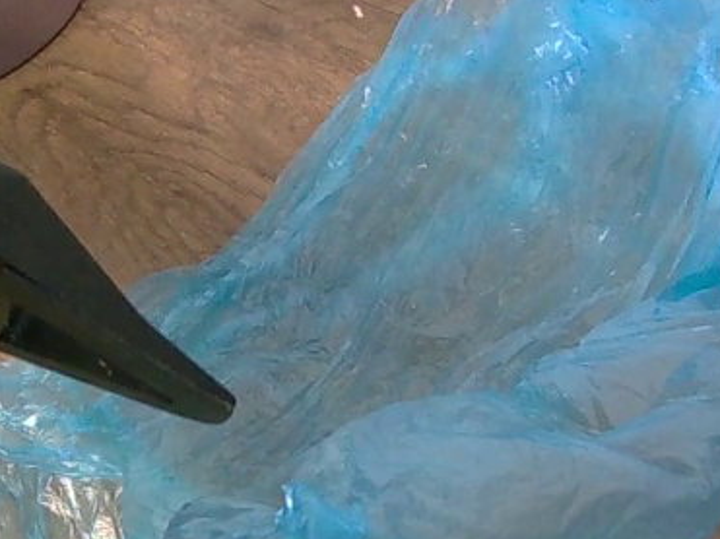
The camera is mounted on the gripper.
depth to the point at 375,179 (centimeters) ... 35.6
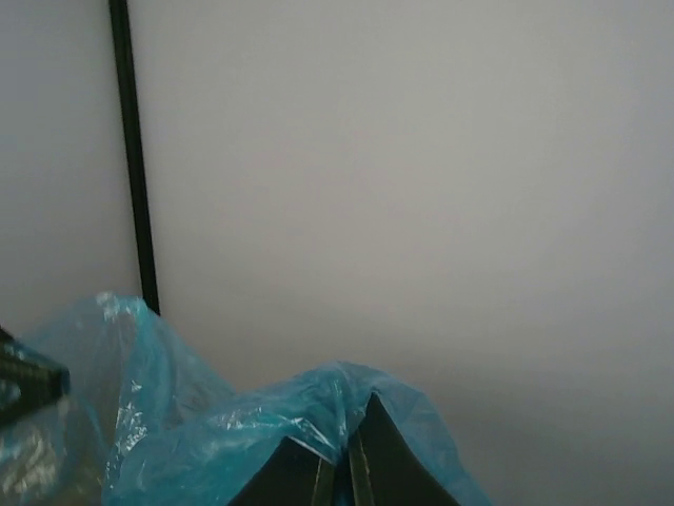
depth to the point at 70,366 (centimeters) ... 20.8
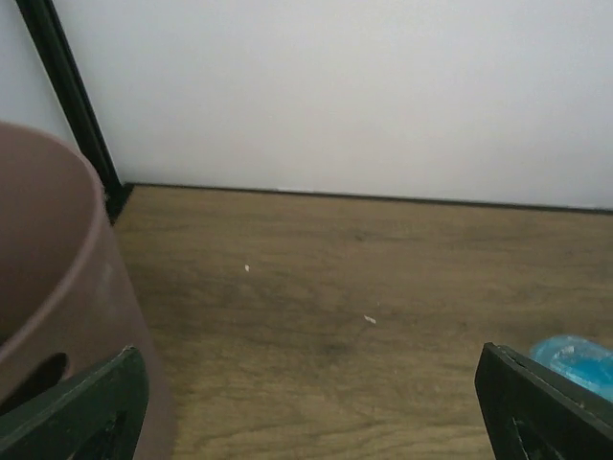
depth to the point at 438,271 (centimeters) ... 54.4
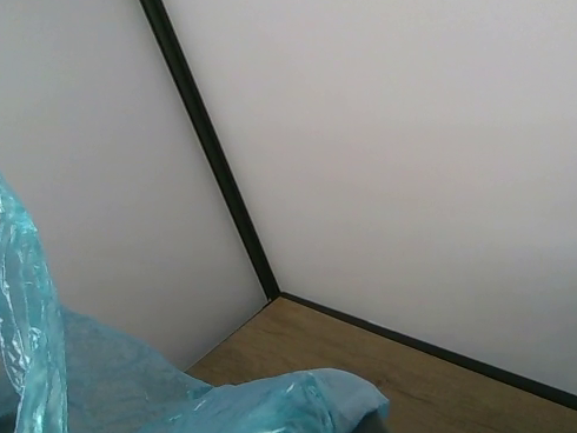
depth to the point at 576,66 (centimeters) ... 42.9
